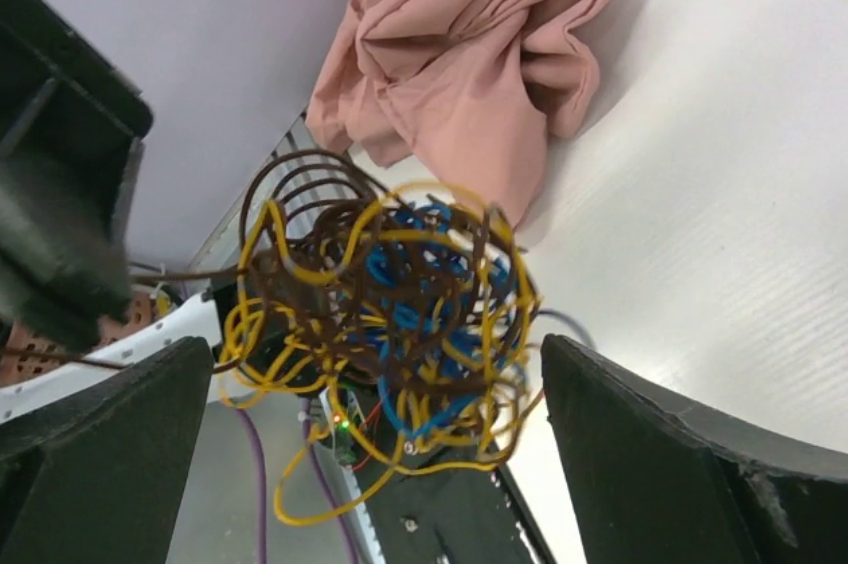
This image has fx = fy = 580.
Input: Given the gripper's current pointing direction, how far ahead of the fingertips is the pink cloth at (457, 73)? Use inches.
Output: In the gripper's forward direction, the gap from the tips to the pink cloth at (457, 73) measures 12 in.
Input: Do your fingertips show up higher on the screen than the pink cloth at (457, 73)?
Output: No.
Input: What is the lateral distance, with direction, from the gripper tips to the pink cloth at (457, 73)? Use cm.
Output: Laterally, the pink cloth at (457, 73) lies away from the gripper tips by 6 cm to the right.
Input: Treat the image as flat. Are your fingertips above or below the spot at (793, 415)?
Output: The fingertips appear above the spot at (793, 415) in the image.
